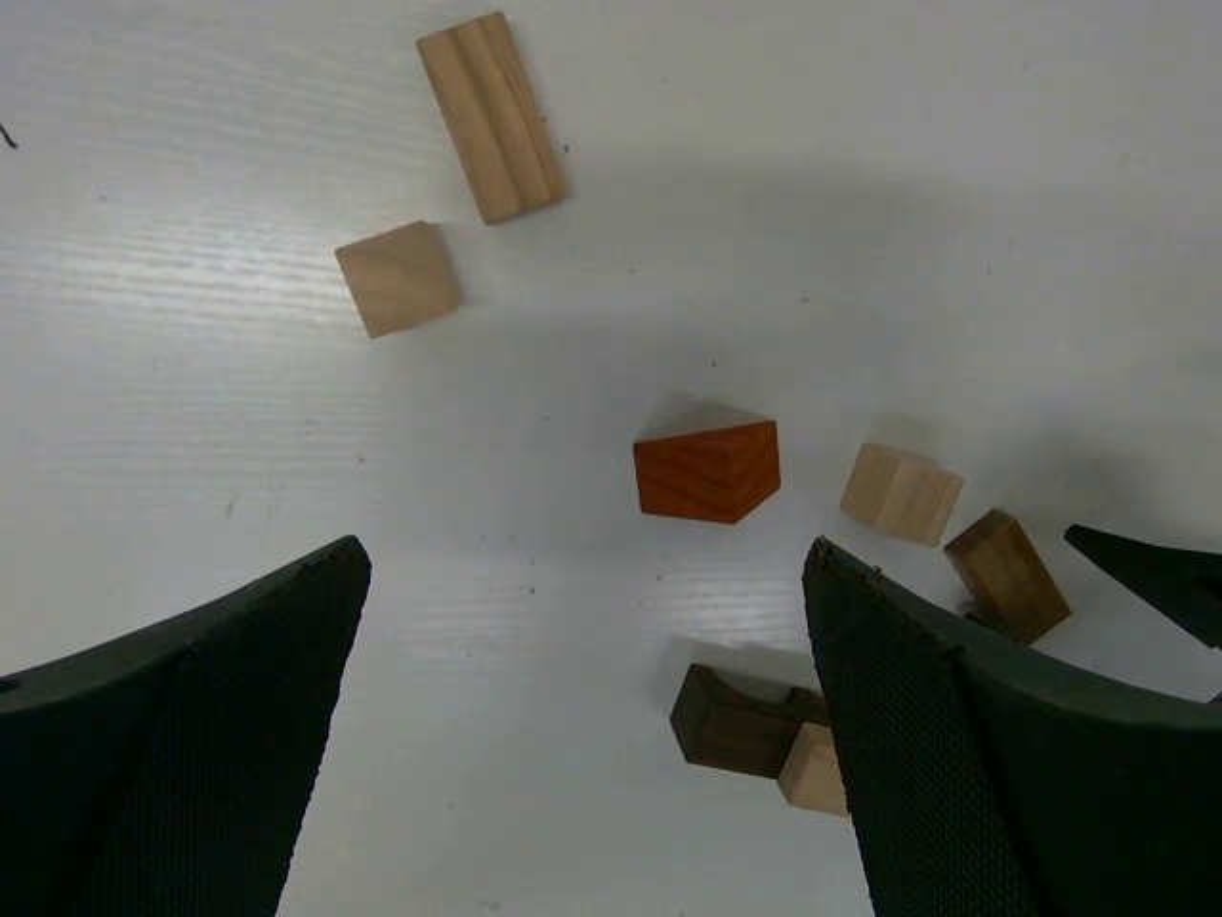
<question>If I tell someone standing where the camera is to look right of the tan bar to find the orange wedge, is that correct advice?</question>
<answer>yes</answer>
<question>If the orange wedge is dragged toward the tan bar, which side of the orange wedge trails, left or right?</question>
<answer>right</answer>
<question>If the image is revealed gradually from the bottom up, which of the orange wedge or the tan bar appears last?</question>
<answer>the tan bar</answer>
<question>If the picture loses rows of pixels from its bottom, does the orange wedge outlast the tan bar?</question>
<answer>no</answer>
